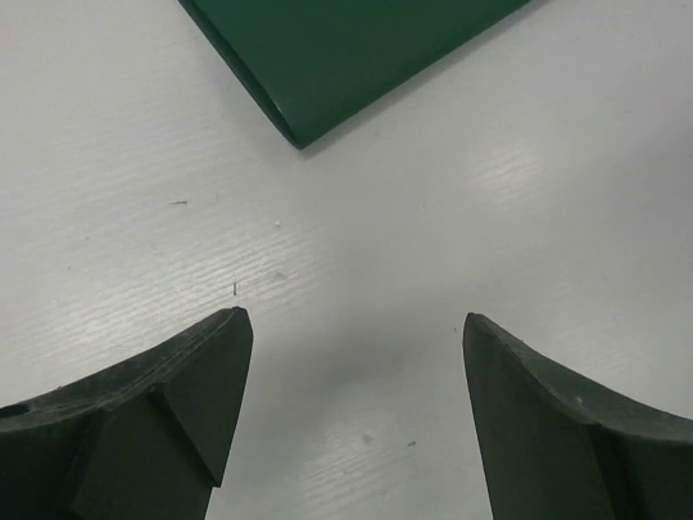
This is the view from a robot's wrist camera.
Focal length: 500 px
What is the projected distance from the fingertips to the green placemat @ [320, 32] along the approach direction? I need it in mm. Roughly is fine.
170 millimetres

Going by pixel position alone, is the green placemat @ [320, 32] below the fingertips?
No

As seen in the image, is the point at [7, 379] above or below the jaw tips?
Below

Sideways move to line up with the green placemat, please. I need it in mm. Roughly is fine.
Left 23 millimetres

